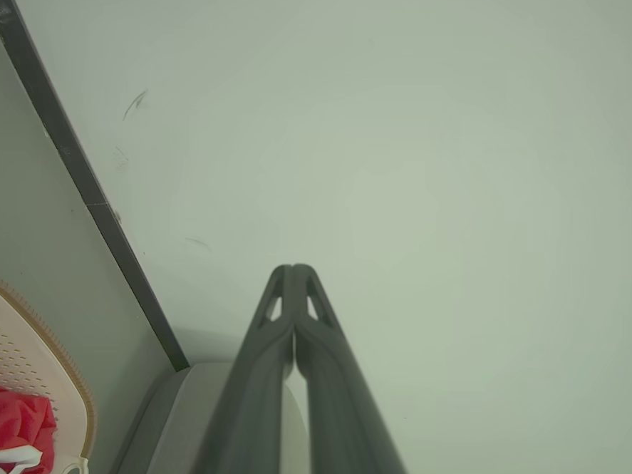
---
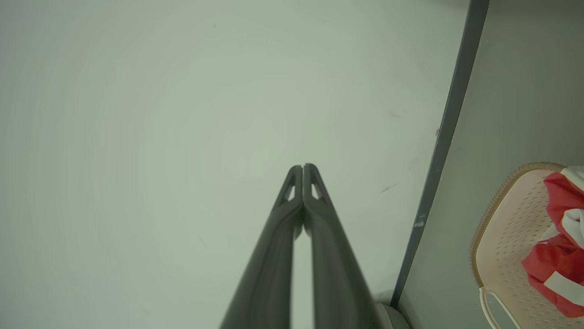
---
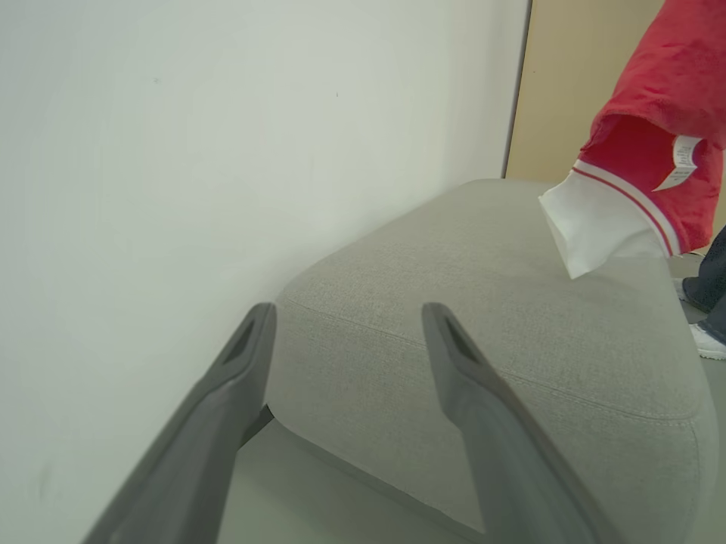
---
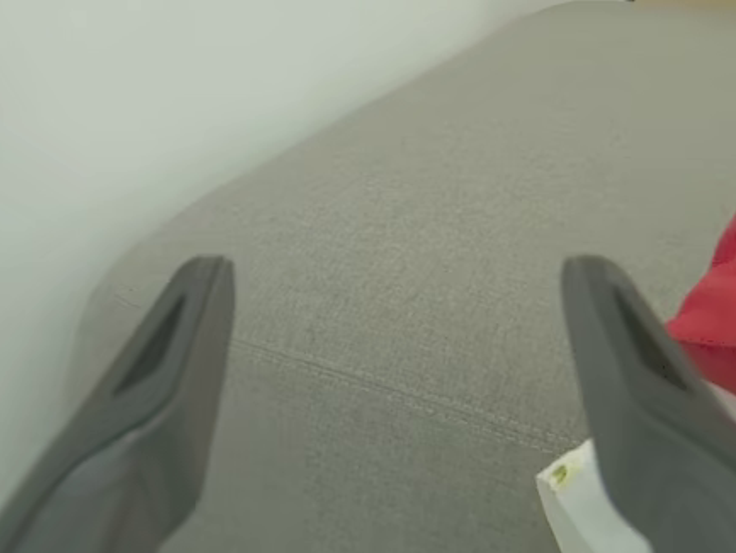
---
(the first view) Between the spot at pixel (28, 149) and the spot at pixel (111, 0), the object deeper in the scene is the spot at pixel (28, 149).
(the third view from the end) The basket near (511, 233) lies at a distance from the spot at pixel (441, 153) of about 30.8 centimetres.
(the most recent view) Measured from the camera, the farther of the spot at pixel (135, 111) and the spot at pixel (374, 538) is the spot at pixel (135, 111).
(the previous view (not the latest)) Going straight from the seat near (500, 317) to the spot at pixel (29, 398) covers 51.2 centimetres.
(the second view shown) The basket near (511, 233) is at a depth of 39.3 centimetres.
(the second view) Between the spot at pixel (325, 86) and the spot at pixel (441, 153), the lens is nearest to the spot at pixel (325, 86).
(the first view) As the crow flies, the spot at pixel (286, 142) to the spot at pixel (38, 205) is 39.7 centimetres.
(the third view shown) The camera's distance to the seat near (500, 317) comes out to 43.1 centimetres.
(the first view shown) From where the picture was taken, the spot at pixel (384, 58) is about 45.5 centimetres away.
